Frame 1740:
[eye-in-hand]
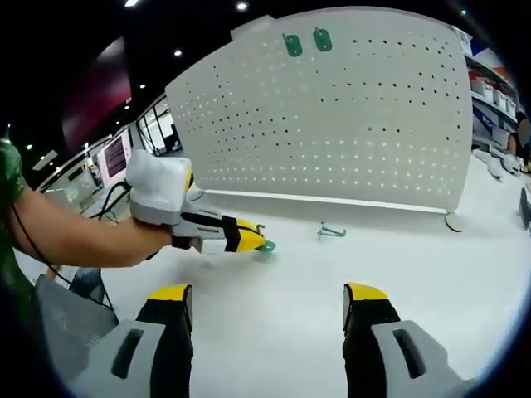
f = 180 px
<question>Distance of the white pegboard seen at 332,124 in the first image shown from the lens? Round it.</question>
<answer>Approximately 10 inches.</answer>
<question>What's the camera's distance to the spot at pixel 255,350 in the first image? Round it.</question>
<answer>Approximately 6 inches.</answer>
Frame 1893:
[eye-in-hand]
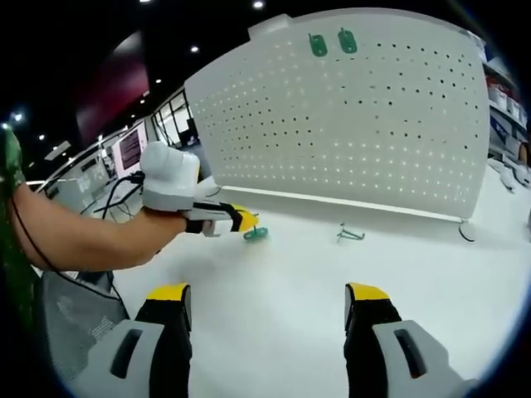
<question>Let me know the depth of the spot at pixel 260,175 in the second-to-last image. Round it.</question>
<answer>Approximately 16 inches.</answer>
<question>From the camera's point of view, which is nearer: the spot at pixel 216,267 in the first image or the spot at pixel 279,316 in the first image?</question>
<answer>The spot at pixel 279,316 in the first image.</answer>
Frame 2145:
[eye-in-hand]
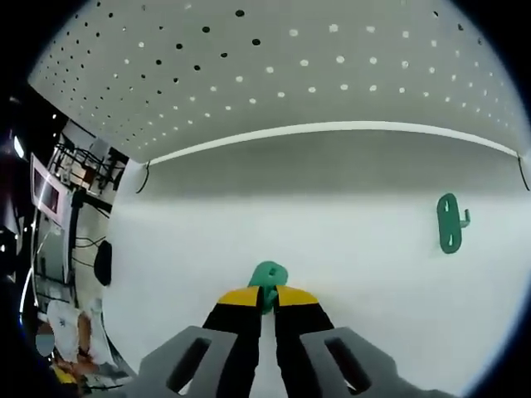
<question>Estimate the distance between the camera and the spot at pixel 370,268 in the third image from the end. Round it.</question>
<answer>Approximately 8 inches.</answer>
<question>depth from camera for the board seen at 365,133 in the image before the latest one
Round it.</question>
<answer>Approximately 10 inches.</answer>
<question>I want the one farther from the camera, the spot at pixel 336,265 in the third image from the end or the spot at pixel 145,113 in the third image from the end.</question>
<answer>The spot at pixel 145,113 in the third image from the end.</answer>
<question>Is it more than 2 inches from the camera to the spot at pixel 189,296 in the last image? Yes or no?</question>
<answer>Yes.</answer>
